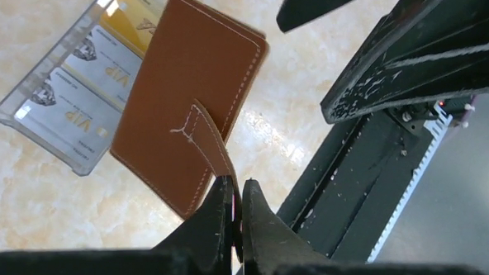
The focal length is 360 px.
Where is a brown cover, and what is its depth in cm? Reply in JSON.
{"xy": [206, 54], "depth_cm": 17.5}
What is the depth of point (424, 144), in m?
0.54
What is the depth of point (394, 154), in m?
0.52
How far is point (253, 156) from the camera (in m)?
0.45
